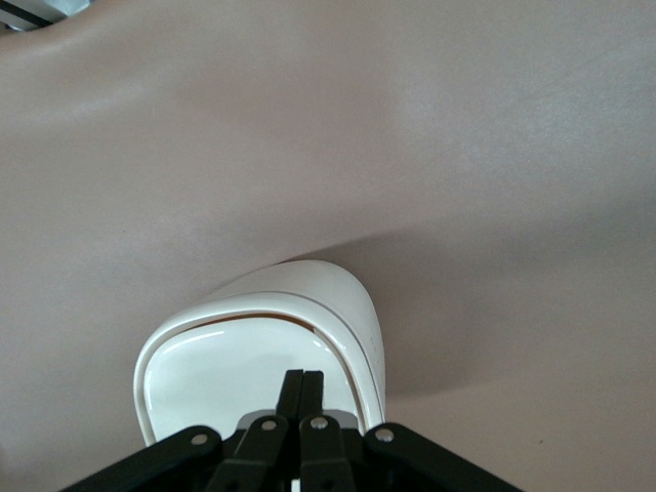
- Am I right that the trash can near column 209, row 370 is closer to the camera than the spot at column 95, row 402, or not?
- Yes
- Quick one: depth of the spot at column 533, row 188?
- Its depth is about 29.1 cm.
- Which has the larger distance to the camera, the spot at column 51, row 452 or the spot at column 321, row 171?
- The spot at column 51, row 452 is more distant.
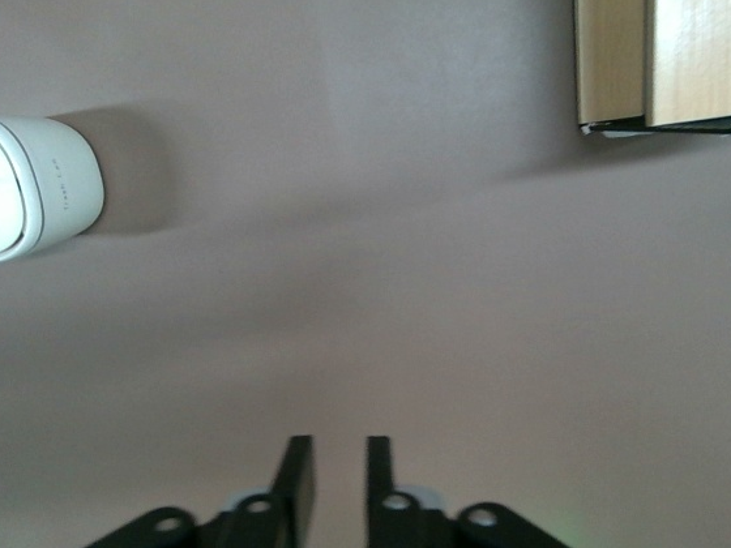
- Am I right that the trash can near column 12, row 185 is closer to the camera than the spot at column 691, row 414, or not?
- Yes
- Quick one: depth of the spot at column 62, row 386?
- Its depth is about 63.3 cm.
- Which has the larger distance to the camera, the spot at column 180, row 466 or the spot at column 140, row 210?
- The spot at column 180, row 466 is more distant.
